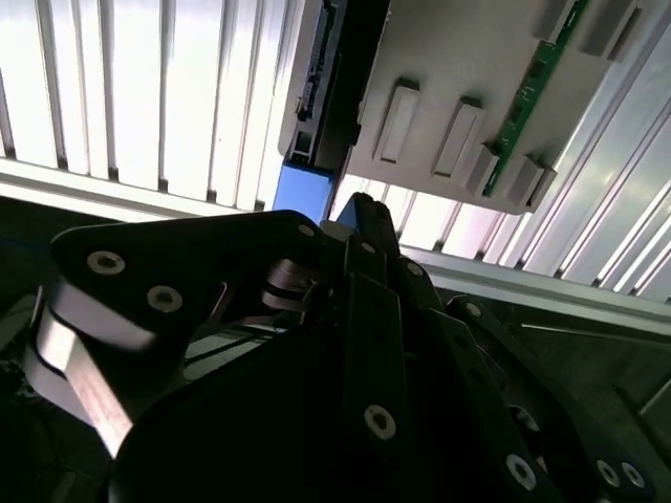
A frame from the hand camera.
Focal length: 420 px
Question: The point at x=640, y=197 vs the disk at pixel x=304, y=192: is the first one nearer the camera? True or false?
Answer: false

